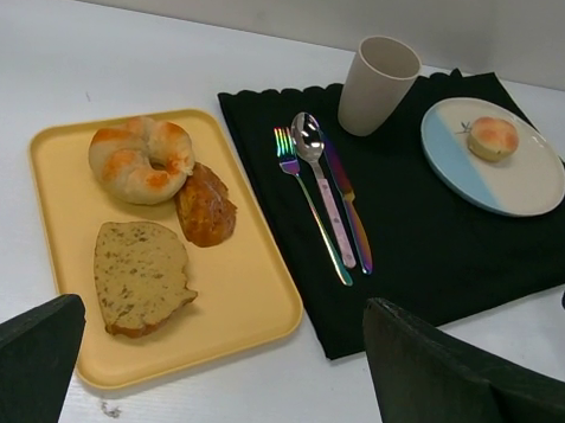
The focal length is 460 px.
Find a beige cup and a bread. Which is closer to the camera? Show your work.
Beige cup: at (377, 83), depth ≈ 52.2 cm
Bread: at (492, 138), depth ≈ 58.9 cm
Comparison: 52.2 < 58.9
Answer: beige cup
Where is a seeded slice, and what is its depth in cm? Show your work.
Position in the image: (140, 279)
Opposite edges: (96, 286), (188, 262)
Size in pixels = √((188 − 96)² + (286 − 262)²) = 95 px
Actual size ≈ 8.6 cm
Depth = focal length × actual size / size in pixels = 460 × 8.6 / 95 = 41.6 cm
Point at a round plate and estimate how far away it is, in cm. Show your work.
Position in the image: (527, 180)
Opposite edges: (428, 110), (556, 206)
Size in pixels = √((556 − 428)² + (206 − 110)²) = 160 px
Actual size ≈ 20.6 cm
Depth = focal length × actual size / size in pixels = 460 × 20.6 / 160 = 59.2 cm
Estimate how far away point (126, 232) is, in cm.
44.4
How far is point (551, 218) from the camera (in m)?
0.583
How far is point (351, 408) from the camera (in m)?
0.420
